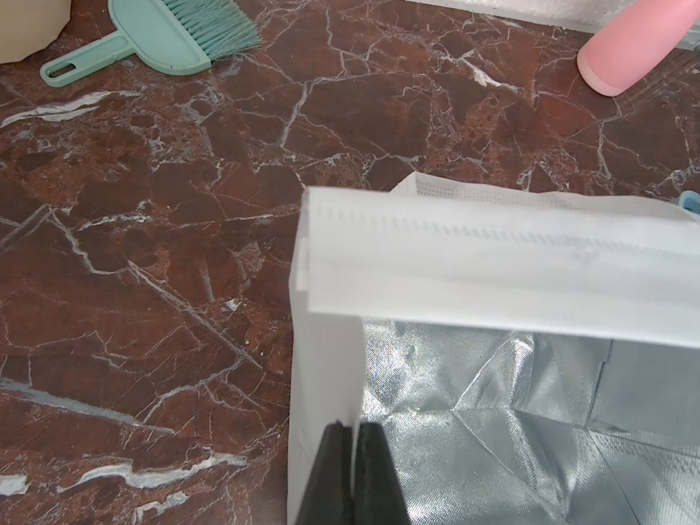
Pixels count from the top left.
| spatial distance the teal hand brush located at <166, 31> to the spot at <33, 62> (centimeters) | 11.9 |
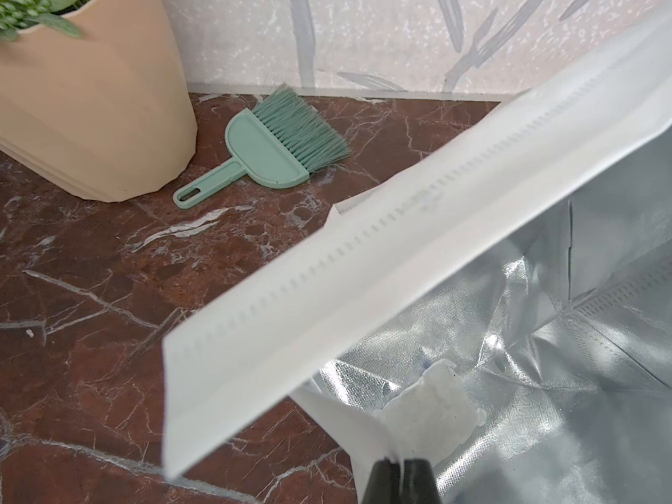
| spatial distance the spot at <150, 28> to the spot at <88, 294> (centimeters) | 23.2 |
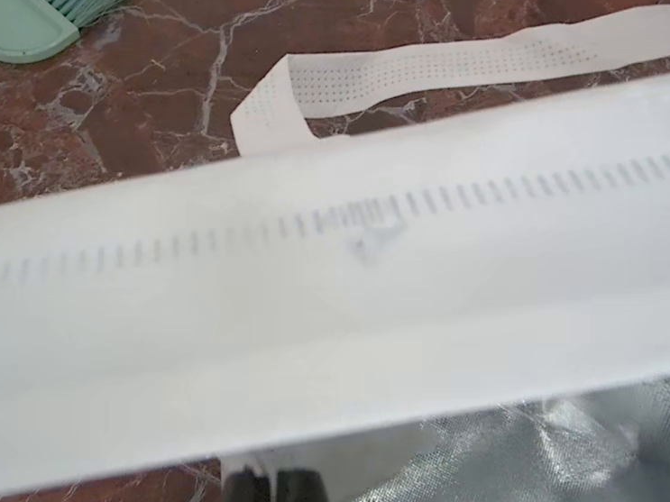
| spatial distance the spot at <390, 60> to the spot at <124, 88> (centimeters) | 19.0 |
